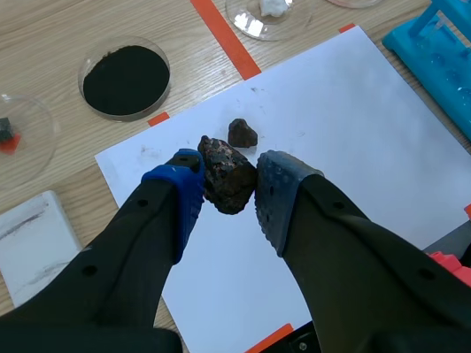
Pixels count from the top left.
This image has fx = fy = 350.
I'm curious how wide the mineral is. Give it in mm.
20 mm.

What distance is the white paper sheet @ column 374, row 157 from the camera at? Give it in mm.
309 mm.

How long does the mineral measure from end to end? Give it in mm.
28 mm.

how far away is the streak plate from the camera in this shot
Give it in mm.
272 mm.

